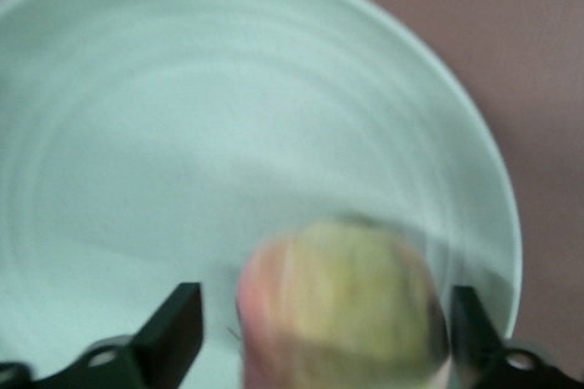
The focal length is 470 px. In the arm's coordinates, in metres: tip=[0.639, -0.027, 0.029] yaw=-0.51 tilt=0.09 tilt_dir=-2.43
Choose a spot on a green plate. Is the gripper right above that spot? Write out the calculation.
Green plate: at (214, 116)
Spot straight below the gripper: (330, 300)
Offset right in the picture ~ -0.044 m
Offset up in the picture ~ 0.061 m
Picture right, in the arm's axes = (cos(yaw), sin(yaw)) = (cos(-0.51), sin(-0.51)) = (0.873, -0.488)
Picture up, in the arm's axes = (-sin(yaw), cos(yaw)) = (0.488, 0.873)
Move = offset right * picture right + offset up * picture up = -0.044 * (0.873, -0.488) + 0.061 * (0.488, 0.873) = (-0.009, 0.075) m
Target = tip + move = (0.639, -0.027) + (-0.009, 0.075) = (0.630, 0.048) m
Distance to move = sqrt((-0.009)**2 + 0.075**2) = 0.076 m
Lined up (within 0.02 m)? 0.076 >= 0.02, so no
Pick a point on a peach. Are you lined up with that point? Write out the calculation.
Peach: at (340, 321)
Spot straight below the gripper: (330, 300)
Offset right in the picture ~ 0.005 m
Offset up in the picture ~ 0.011 m (measured in the arm's xy plane; from this camera angle, the point appears below the landing spot)
Picture right, in the arm's axes = (cos(yaw), sin(yaw)) = (cos(-0.51), sin(-0.51)) = (0.873, -0.488)
Picture up, in the arm's axes = (-sin(yaw), cos(yaw)) = (0.488, 0.873)
Move = offset right * picture right + offset up * picture up = 0.005 * (0.873, -0.488) + 0.011 * (0.488, 0.873) = (0.010, 0.007) m
Target = tip + move = (0.639, -0.027) + (0.010, 0.007) = (0.649, -0.020) m
Distance to move = sqrt(0.010**2 + 0.007**2) = 0.012 m
Lined up (within 0.02 m)? 0.012 < 0.02, so yes
